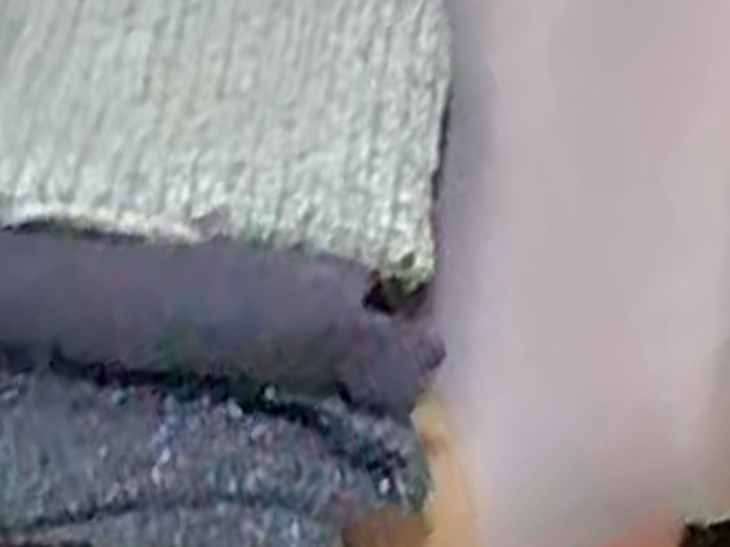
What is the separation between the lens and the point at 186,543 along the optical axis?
0.580 m

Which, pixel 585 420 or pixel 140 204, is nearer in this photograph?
pixel 140 204

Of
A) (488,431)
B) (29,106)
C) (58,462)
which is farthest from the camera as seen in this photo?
(488,431)

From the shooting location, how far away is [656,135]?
715 mm

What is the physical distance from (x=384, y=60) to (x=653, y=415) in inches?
7.43

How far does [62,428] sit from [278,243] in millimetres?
103

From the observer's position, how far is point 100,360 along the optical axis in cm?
57.9

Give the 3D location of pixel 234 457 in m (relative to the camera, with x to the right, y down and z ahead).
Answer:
(-0.045, 0.064, 0.585)

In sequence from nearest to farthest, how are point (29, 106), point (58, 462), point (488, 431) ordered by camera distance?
point (58, 462) → point (29, 106) → point (488, 431)

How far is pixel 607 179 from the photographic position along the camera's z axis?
71.4 centimetres

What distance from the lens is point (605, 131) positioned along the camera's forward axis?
0.711m

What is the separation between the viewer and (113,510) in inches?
22.62

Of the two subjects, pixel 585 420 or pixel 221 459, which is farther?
pixel 585 420

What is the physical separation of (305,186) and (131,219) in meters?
0.064

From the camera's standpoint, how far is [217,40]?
690 mm

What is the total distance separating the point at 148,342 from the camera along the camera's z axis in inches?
23.04

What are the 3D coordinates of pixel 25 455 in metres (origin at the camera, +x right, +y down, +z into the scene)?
(-0.117, 0.063, 0.573)

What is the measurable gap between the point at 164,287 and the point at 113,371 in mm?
35

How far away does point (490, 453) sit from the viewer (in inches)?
28.08

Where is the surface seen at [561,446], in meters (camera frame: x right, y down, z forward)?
(0.082, 0.073, 0.721)

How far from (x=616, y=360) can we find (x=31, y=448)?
0.267 meters

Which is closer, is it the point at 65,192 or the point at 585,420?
the point at 65,192
